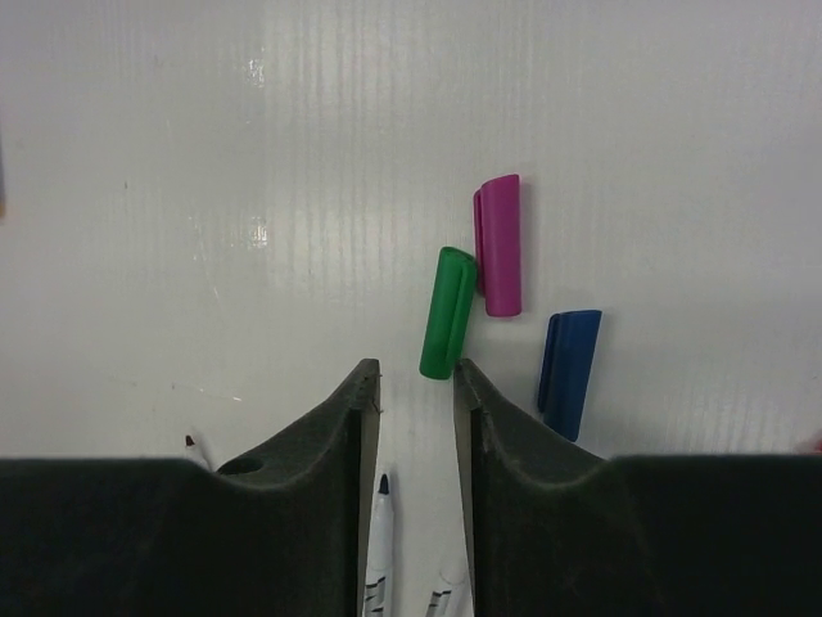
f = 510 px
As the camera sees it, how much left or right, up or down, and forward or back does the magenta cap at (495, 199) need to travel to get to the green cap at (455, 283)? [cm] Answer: left: 1.1 cm / down: 2.4 cm / forward: 0.9 cm
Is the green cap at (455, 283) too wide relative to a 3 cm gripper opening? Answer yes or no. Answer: no
